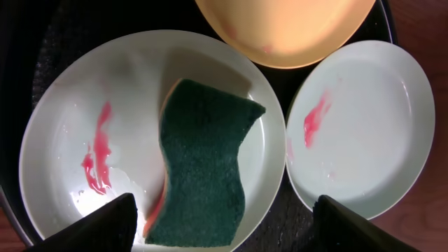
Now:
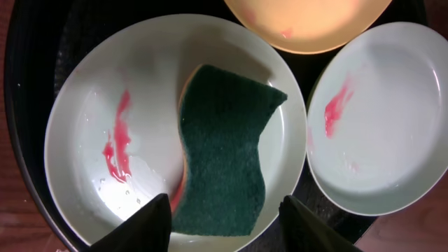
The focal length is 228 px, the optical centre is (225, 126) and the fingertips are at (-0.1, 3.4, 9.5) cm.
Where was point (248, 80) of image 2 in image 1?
[226, 94]
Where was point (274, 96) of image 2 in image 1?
[252, 110]
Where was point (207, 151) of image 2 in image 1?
[187, 163]
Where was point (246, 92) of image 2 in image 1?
[225, 106]
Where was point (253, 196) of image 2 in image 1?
[233, 206]
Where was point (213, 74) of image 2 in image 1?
[192, 88]
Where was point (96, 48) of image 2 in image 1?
[77, 61]
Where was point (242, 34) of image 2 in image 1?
[223, 49]
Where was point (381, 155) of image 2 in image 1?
[357, 165]
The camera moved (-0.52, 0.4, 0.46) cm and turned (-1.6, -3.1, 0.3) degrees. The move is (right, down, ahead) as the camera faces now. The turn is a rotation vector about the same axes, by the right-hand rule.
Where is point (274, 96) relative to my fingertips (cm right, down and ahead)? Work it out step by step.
Match in image 1: (252, 110)
Lens distortion: small
Corrected for the turn = (252, 110) rotated by (1.6, 3.1, -0.3) degrees = (265, 103)
Shift in x = 265 - 274 = -9 px, too small to triangulate
Estimated depth ≈ 16.2 cm
Right of the camera = (x - centre x) × depth / focal length = (274 - 225) × 16.2 / 228 = 3.5 cm
Down from the camera = (y - centre y) × depth / focal length = (96 - 126) × 16.2 / 228 = -2.1 cm
From the fingertips = (right, down, depth) - fingertips = (3.5, -2.1, 16.2) - (-0.1, 3.4, 9.5) = (3.6, -5.5, 6.7) cm
Between the fingers? no
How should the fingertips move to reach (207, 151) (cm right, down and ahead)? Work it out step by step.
Match in image 1: (187, 163)
Lens distortion: small
Corrected for the turn = (187, 163) rotated by (1.6, 3.1, -0.3) degrees = (200, 156)
Shift in x = 200 - 207 = -7 px, too small to triangulate
Estimated depth ≈ 15.3 cm
Right of the camera = (x - centre x) × depth / focal length = (207 - 225) × 15.3 / 228 = -1.2 cm
Down from the camera = (y - centre y) × depth / focal length = (151 - 126) × 15.3 / 228 = 1.7 cm
From the fingertips = (right, down, depth) - fingertips = (-1.2, 1.7, 15.3) - (-0.1, 3.4, 9.5) = (-1.1, -1.7, 5.8) cm
Between the fingers? no
